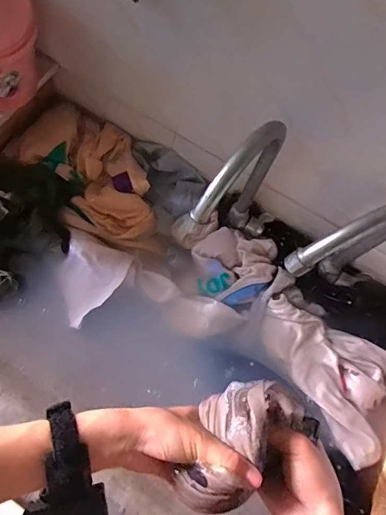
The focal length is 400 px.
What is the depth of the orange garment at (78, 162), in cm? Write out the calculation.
Edges: (41, 117), (164, 251)
Real size ≈ 28.2 cm
Size in pixels = √((164 - 41)² + (251 - 117)²) = 182 px
Depth = focal length × real size / size in pixels = 400 × 28.2 / 182 = 62.0 cm
